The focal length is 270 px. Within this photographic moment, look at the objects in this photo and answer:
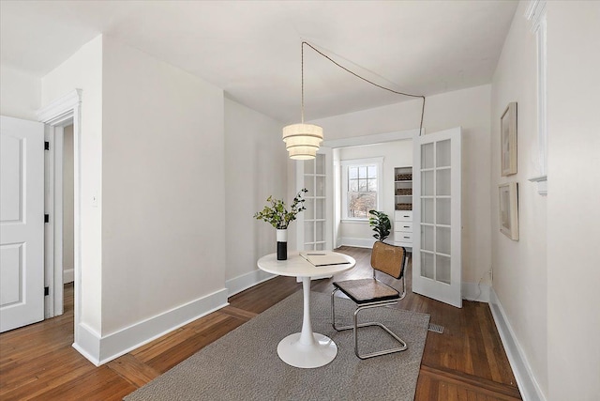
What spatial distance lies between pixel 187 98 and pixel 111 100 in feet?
2.50

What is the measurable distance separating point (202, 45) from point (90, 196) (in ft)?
5.16

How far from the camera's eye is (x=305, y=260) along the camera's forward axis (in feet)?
7.41

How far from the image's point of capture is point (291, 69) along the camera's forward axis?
2.78 meters

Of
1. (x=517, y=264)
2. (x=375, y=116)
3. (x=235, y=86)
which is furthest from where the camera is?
(x=375, y=116)

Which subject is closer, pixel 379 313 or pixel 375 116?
pixel 379 313

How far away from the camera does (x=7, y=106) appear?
2.58 m

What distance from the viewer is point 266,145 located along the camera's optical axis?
420 cm

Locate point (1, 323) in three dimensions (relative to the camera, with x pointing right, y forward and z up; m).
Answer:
(-2.78, 2.48, -1.14)

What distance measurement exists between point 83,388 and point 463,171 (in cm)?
412

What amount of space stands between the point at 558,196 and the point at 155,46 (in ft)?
9.25

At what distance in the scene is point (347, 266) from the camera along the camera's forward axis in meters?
2.04

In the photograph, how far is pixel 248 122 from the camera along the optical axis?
3.87m

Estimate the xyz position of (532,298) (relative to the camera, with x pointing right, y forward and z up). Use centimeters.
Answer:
(141, 162, -59)

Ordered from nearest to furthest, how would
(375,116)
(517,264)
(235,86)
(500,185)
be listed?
1. (517,264)
2. (500,185)
3. (235,86)
4. (375,116)

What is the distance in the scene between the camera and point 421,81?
3.04m

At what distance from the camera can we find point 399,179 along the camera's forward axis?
246 inches

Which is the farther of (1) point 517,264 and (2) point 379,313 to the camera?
(2) point 379,313

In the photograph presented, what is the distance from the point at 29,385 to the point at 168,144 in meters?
2.02

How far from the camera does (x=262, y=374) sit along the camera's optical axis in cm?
186

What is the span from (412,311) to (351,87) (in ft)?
8.70

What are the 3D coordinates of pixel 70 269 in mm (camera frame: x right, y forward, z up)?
(-3279, 3812, -979)

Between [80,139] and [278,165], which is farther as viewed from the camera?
[278,165]
